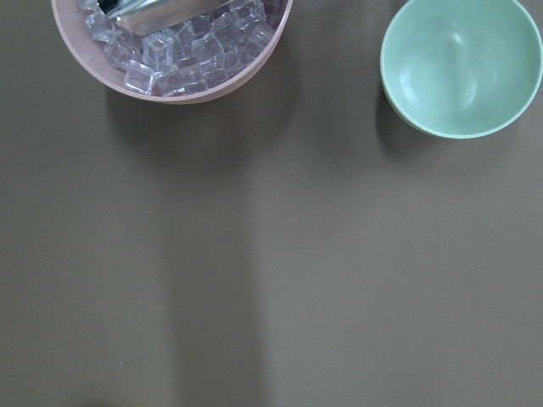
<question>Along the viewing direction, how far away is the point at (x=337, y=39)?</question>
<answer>about 392 mm</answer>
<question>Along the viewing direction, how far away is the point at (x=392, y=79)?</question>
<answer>about 362 mm</answer>
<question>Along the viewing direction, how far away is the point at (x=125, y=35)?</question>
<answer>about 349 mm</answer>
